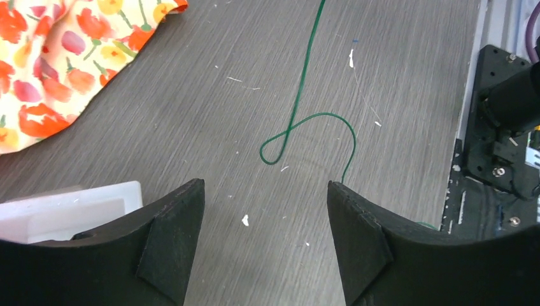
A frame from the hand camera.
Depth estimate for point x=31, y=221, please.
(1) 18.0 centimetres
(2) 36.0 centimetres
1

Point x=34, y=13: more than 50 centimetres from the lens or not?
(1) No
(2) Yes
1

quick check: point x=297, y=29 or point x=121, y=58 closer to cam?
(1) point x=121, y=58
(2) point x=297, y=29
1

